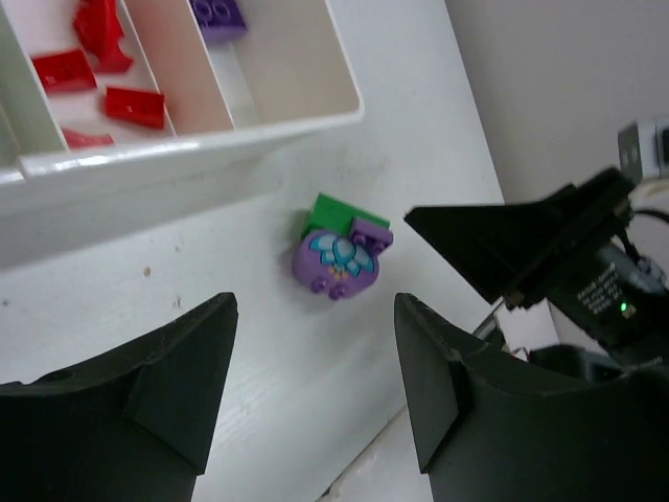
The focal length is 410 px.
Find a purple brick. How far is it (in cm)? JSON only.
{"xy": [368, 234], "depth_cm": 30.8}
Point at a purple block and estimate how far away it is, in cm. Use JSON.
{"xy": [330, 264], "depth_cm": 30.5}
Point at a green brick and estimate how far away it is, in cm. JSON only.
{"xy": [332, 214], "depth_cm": 32.1}
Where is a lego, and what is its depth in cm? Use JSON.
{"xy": [64, 72], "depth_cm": 21.4}
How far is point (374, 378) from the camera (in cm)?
37.5
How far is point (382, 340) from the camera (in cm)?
39.1
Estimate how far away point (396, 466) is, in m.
0.373
